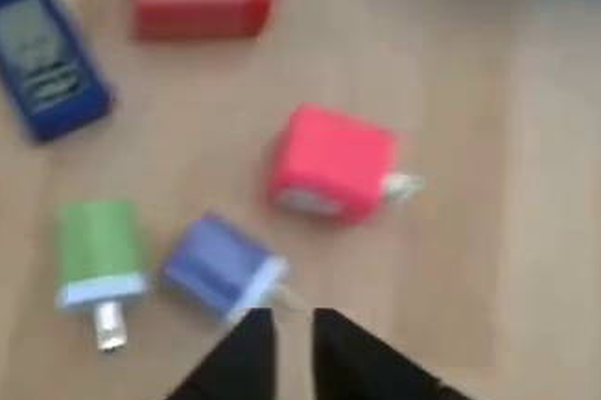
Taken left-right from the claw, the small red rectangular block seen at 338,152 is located 2.8 cm right.
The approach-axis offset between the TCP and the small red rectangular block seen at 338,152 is 12.3 cm.
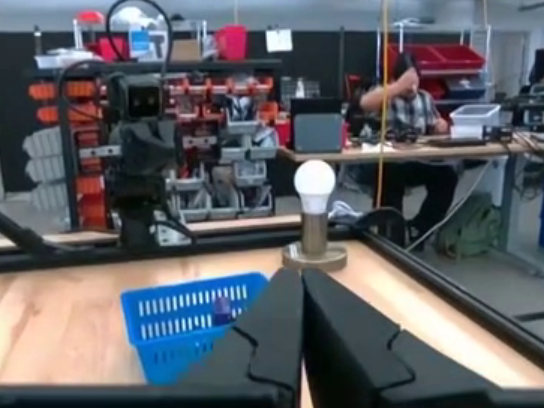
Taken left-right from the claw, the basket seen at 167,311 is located 10.0 cm left.
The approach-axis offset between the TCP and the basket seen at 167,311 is 33.8 cm.
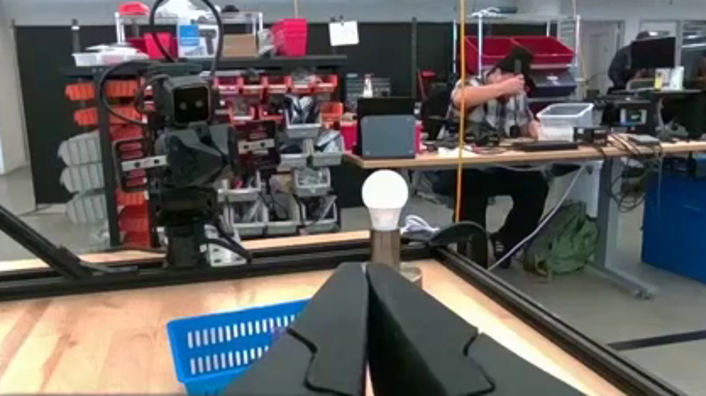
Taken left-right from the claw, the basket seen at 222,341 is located 9.3 cm left.
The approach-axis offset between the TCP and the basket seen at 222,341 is 33.0 cm.
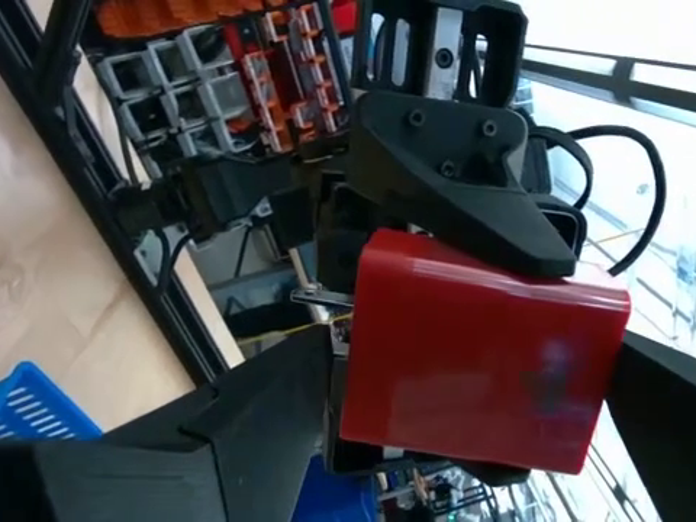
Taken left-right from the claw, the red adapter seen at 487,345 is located 0.3 cm right.
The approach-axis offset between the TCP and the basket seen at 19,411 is 14.0 cm.
